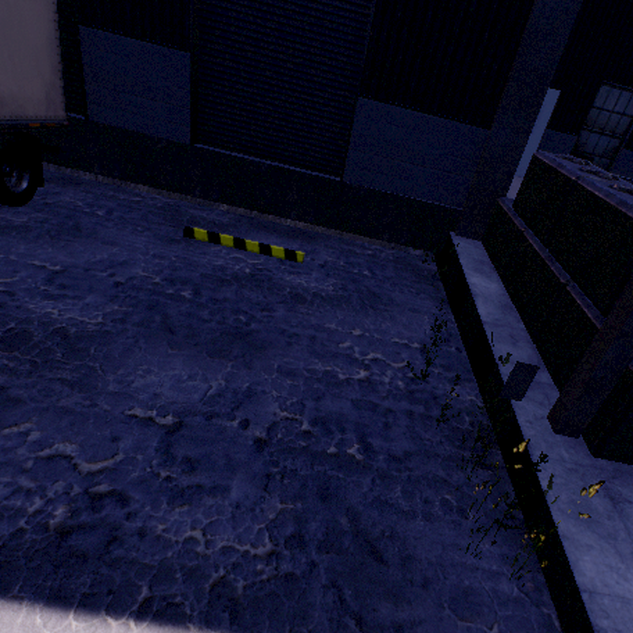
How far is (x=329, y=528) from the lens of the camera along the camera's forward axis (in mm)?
3257

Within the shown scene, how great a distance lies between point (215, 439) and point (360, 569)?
1.68 meters

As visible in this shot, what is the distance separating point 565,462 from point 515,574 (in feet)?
3.87

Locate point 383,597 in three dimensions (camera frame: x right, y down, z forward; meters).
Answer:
(0.46, 1.90, 2.81)

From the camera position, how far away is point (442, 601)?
2831 millimetres

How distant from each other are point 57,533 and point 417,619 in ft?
7.93

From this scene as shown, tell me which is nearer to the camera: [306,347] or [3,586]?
[3,586]

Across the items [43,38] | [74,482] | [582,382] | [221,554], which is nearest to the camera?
[221,554]

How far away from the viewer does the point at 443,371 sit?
224 inches

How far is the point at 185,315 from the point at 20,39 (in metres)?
5.39

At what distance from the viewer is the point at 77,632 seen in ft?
8.00

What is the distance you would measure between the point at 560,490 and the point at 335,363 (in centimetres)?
283

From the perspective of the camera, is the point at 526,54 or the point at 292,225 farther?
the point at 292,225

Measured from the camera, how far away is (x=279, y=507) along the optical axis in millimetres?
3371

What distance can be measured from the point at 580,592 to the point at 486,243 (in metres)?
6.90

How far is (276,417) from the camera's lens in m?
4.34

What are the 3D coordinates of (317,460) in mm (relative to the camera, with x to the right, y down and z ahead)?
(17, 1294, 3889)

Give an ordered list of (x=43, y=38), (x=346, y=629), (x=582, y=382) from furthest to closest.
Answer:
1. (x=43, y=38)
2. (x=582, y=382)
3. (x=346, y=629)

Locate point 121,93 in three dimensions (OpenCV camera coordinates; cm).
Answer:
(-354, -406, 905)

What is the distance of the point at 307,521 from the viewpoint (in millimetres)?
3289

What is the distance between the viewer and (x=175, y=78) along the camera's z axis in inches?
346

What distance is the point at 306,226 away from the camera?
11.1m
